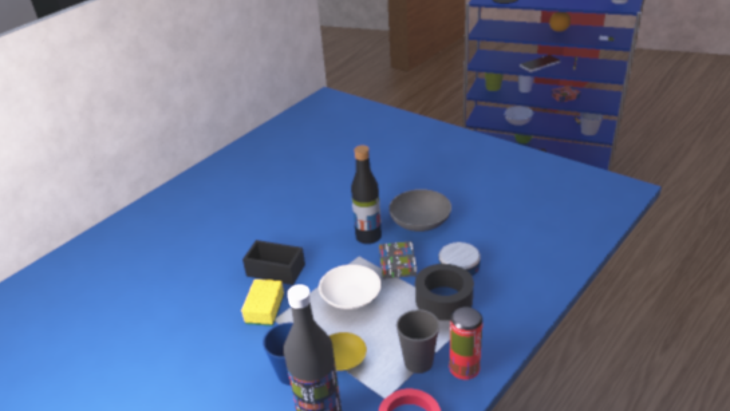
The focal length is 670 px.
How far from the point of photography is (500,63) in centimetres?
278.4

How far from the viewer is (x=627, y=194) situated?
1.58 meters

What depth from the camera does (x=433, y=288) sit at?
4.476ft

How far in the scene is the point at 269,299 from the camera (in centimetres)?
131.6

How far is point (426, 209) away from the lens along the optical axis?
62.22 inches

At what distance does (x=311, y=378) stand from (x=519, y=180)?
868mm

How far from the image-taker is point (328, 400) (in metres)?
1.04

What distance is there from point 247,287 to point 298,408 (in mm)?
402

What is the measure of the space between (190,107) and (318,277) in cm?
64.6

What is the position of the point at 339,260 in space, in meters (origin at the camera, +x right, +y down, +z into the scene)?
(-0.056, 0.121, 1.460)

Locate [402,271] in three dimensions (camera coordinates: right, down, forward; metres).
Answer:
(0.078, 0.137, 1.389)

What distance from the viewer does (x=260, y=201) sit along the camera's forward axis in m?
1.66

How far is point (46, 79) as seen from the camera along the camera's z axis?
4.647 ft

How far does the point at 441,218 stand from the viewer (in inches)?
60.63

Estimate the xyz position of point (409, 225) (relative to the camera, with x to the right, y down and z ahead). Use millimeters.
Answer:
(97, 45, 1481)

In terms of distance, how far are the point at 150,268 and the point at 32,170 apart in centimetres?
34.0

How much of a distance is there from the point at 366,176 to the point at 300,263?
0.767ft
